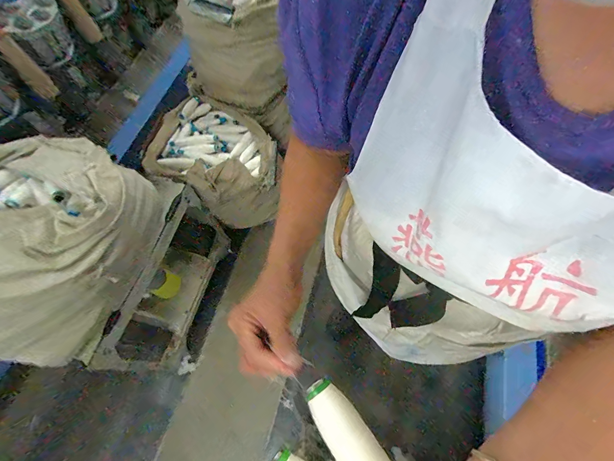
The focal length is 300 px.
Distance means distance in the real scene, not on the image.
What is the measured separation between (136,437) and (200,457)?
277 millimetres

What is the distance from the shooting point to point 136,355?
3.532 feet

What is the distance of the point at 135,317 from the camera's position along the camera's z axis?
41.36 inches

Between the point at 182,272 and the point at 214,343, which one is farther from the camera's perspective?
the point at 214,343

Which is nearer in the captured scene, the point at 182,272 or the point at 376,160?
the point at 376,160

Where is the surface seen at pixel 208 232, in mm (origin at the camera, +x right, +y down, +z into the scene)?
(-409, 7, 1231)

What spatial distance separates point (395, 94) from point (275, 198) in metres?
1.219

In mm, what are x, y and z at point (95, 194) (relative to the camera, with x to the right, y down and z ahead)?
(-442, -76, 619)

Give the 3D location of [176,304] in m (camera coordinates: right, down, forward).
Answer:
(-0.526, 0.297, 1.194)

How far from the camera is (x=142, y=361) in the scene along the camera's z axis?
1093 mm

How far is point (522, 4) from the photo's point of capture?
139 mm

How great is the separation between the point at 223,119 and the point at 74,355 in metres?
0.976

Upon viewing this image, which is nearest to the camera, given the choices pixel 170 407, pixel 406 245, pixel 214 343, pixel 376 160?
pixel 376 160

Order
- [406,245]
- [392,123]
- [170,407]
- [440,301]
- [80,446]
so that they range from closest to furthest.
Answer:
1. [392,123]
2. [406,245]
3. [440,301]
4. [80,446]
5. [170,407]

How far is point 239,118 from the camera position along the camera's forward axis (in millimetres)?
1272

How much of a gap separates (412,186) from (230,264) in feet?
4.209

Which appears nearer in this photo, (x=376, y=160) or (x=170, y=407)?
(x=376, y=160)

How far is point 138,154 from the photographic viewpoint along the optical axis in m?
1.196

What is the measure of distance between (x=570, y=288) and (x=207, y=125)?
132.7 centimetres

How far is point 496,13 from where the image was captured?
14.3 cm

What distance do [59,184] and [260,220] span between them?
801mm

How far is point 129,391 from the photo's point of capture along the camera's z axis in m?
1.070

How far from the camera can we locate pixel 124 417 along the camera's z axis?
1.057 meters
